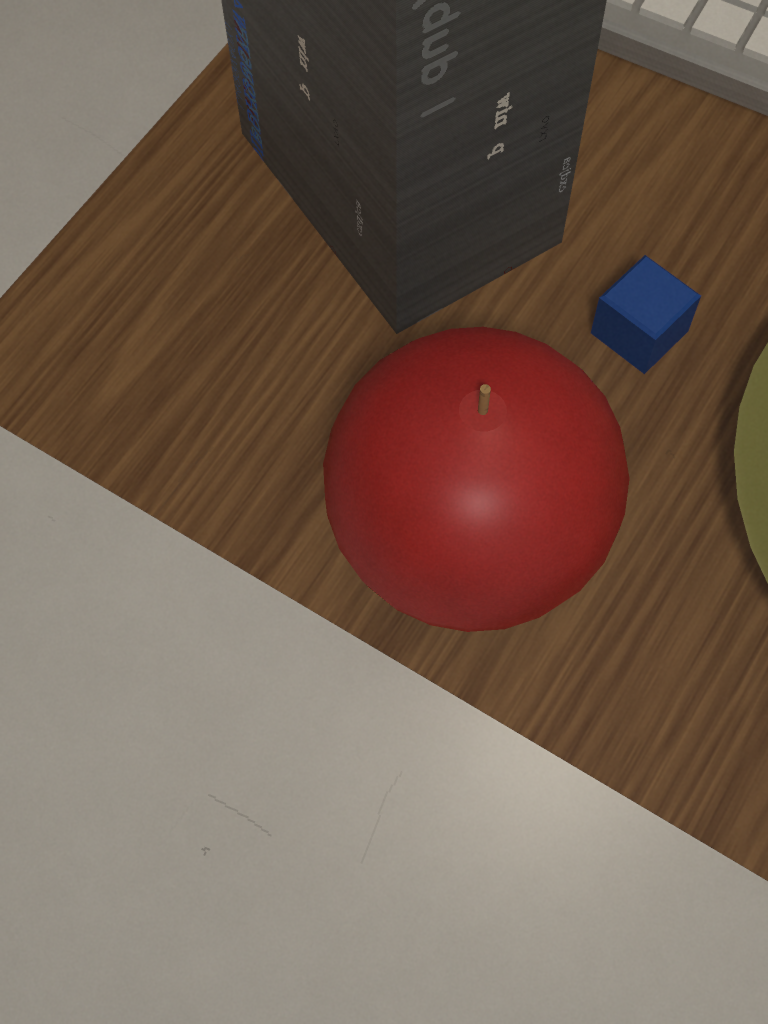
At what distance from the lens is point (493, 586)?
1.054 ft

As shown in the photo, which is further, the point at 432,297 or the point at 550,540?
the point at 432,297

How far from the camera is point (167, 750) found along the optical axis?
359 mm

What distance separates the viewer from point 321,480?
393mm

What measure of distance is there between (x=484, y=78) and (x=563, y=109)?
4.1 cm

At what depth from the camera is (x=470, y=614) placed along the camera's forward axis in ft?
1.081

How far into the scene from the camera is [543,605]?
33.4 centimetres

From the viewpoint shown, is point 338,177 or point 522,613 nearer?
point 522,613

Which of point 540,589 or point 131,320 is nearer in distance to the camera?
point 540,589

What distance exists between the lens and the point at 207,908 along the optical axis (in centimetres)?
34.1

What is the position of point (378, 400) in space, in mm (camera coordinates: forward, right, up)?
(327, -1, 28)

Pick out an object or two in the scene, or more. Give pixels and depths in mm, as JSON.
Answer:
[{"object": "cube", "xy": [644, 314], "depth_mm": 391}]

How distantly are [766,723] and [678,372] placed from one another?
11.2 centimetres

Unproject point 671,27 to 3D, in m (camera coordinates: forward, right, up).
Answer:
(0.449, 0.098, 0.165)

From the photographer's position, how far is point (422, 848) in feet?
1.139

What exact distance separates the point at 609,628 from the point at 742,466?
5.9 cm

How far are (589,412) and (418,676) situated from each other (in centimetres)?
9.1

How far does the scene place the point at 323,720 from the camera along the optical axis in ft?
1.188
